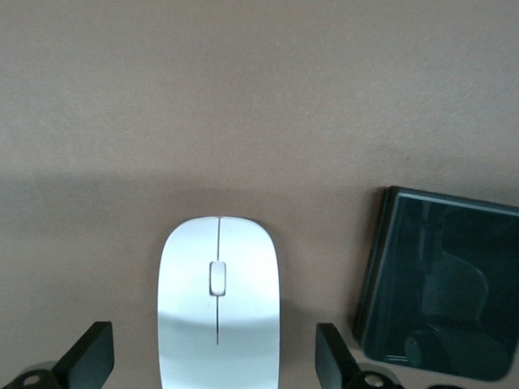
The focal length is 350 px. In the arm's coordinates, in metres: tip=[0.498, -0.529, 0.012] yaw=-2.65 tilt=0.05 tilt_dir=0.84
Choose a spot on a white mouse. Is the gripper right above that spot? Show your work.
White mouse: at (218, 318)
Going straight down, the gripper lands at: (214, 345)
Gap right in the picture ~ 0.002 m
Gap up in the picture ~ 0.015 m
Picture right, in the arm's axes = (cos(yaw), sin(yaw)) = (cos(-2.65), sin(-2.65)) = (-0.882, -0.472)
Picture up, in the arm's axes = (-sin(yaw), cos(yaw)) = (0.472, -0.882)
Move = gap right * picture right + gap up * picture up = 0.002 * (-0.882, -0.472) + 0.015 * (0.472, -0.882) = (0.005, -0.014) m
Goal = tip + move = (0.498, -0.529) + (0.005, -0.014) = (0.503, -0.543) m
Distance to move = sqrt(0.005**2 + (-0.014)**2) = 0.015 m
Lined up (within 0.02 m)? 0.015 < 0.02, so yes
